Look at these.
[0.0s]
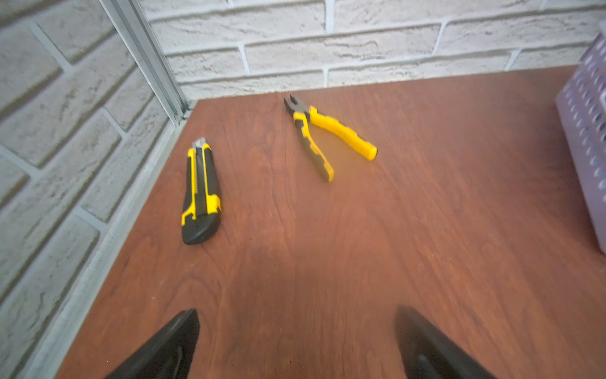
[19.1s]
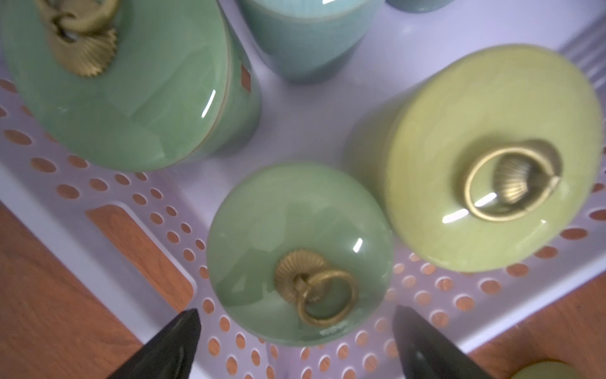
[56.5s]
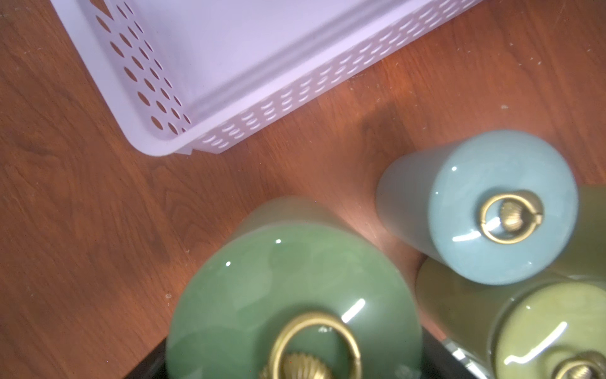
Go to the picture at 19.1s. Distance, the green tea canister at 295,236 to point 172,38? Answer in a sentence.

The vector from the green tea canister at 295,236 to point 172,38 has a length of 7.8 centimeters.

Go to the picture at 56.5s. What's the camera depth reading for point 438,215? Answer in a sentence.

From the lens, point 438,215 is about 11.3 centimeters away.

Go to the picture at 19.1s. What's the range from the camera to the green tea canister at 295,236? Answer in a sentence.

The green tea canister at 295,236 is at a depth of 8.2 centimeters.

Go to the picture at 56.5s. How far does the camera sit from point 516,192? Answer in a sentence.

From where the picture was taken, point 516,192 is about 10.5 centimeters away.

